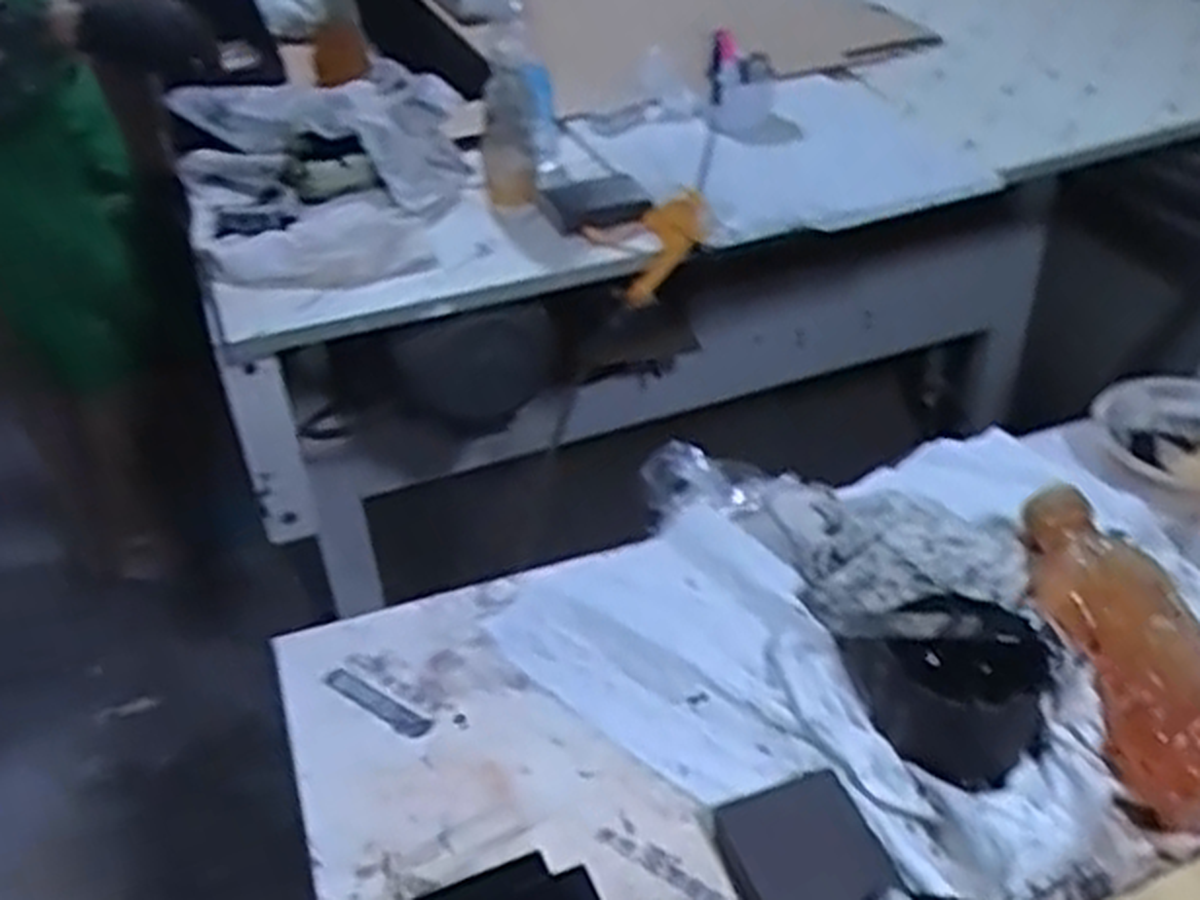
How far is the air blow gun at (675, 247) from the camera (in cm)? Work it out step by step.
Opposite edges: (703, 198), (624, 297)
Physical span ≈ 12.3 cm
Span in pixels = √((703 − 624)² + (297 − 198)²) = 127 px
Focal length ≈ 1160 px
Distance = focal length × physical span / span in pixels = 1160 × 12.3 / 127 = 112.3 cm
